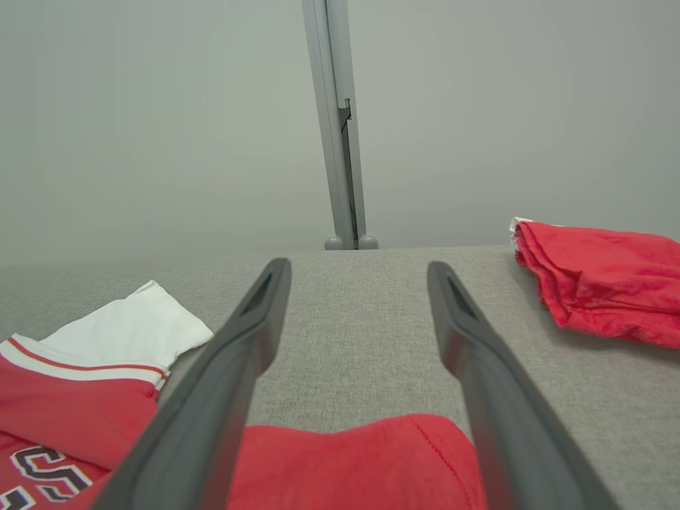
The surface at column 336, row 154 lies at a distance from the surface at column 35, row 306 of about 468 mm.
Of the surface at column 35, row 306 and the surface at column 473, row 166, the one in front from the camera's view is the surface at column 35, row 306.
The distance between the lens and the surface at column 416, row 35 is 510 mm.
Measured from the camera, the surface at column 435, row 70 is 527 mm away.
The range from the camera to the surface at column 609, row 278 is 213 mm.
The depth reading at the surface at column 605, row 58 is 477 mm.
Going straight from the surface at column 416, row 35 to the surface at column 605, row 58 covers 288 mm.
